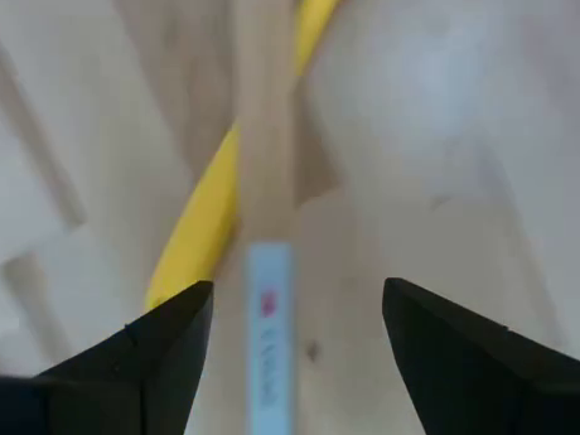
If the robot shifts sideways to the camera's left, does it go away from or toward the yellow spoon at column 194, row 222?
(1) away from (2) toward
2
Suppose a sheet of paper hides the photo's left half. Would most of the yellow spoon at column 194, row 222 be hidden?
(1) yes (2) no
1
